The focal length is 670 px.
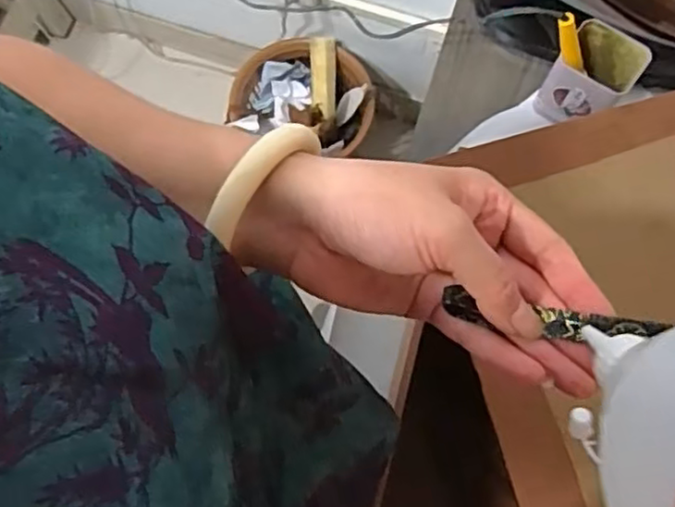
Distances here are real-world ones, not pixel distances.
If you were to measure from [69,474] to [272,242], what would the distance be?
0.125m

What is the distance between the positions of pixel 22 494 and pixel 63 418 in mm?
21

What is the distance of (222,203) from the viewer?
27.7 centimetres

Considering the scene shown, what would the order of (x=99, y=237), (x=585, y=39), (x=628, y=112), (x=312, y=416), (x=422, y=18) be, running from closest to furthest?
(x=99, y=237)
(x=312, y=416)
(x=628, y=112)
(x=585, y=39)
(x=422, y=18)

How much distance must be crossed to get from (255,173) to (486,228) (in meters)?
0.104

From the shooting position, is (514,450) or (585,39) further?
(585,39)

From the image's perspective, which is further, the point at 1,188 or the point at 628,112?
the point at 628,112

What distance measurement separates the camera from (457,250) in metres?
0.260

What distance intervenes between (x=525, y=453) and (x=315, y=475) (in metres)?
0.156

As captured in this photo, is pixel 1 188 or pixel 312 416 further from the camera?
pixel 312 416

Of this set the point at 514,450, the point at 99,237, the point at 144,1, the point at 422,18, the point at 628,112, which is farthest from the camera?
the point at 144,1

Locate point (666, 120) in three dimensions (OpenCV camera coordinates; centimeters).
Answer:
(25.4, -10.3, 49.9)

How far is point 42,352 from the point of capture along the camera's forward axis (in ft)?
0.634

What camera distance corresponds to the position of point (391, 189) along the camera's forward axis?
26.7cm

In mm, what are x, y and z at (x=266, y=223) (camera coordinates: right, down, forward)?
(-30, -13, 288)

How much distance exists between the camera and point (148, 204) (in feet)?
0.801

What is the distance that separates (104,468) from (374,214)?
130mm

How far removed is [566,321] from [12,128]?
8.74 inches

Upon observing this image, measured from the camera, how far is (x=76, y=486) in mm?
197

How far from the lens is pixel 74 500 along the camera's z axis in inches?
7.76

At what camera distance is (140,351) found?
0.722 feet

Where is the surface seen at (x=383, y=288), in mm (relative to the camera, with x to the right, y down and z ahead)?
(21, 15, 300)

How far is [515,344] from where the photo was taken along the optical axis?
0.287m
